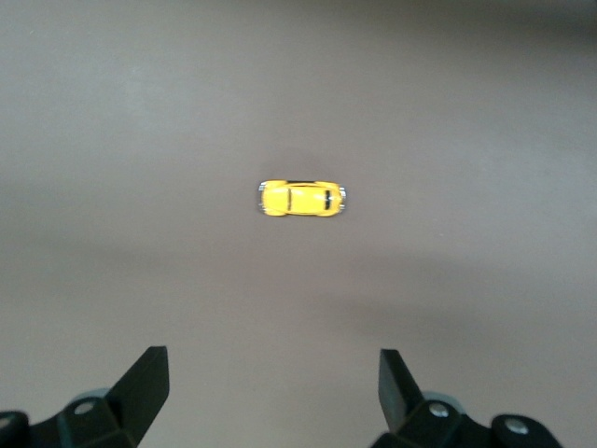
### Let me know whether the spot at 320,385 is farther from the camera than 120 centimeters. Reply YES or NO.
NO

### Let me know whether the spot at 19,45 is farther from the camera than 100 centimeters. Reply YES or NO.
NO

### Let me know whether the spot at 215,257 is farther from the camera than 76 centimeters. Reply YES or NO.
NO

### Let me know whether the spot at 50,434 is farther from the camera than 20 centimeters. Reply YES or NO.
NO

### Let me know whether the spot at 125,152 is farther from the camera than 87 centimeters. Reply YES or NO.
NO

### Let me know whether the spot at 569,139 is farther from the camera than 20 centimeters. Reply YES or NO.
YES

